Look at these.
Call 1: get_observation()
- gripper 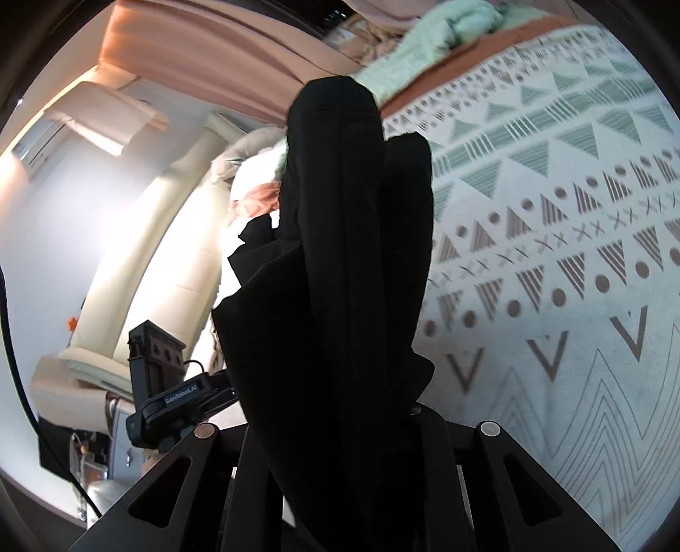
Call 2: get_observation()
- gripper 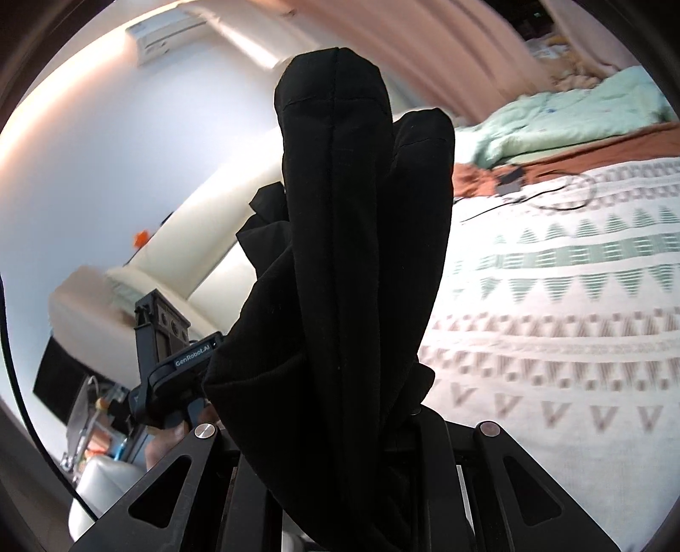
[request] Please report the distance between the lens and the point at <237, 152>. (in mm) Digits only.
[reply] 993
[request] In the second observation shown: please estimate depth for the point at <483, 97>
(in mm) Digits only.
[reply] 987
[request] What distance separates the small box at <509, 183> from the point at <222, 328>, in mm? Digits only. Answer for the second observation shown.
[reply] 1060
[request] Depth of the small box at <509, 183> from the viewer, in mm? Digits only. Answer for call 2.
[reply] 657
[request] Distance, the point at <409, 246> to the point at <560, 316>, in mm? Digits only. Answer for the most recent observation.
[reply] 447
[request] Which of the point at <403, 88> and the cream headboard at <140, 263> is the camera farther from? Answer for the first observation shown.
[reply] cream headboard at <140, 263>
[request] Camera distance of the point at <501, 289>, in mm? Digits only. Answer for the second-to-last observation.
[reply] 227
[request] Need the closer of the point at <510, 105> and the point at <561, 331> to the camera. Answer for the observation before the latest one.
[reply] point at <561, 331>
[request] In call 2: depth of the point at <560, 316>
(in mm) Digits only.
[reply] 332
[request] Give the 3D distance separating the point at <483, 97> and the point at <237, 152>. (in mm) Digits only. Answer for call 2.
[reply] 1332
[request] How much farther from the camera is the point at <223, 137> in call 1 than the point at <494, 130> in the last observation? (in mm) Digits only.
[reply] 625
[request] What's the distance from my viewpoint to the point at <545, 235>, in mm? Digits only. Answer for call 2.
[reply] 457
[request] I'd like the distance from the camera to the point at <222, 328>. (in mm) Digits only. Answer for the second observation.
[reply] 810
